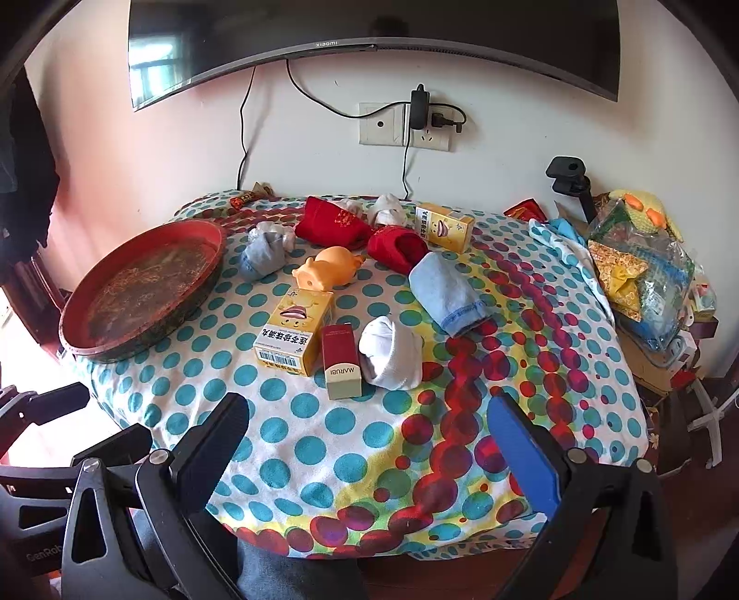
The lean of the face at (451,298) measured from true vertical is 70 deg.
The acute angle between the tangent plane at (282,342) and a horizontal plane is 2 deg.
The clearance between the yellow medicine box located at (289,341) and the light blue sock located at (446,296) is 8.9 cm.
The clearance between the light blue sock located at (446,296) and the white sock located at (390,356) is 4.5 cm.
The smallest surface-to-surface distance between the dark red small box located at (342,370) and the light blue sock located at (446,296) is 8.6 cm.
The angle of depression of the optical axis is 41 deg.
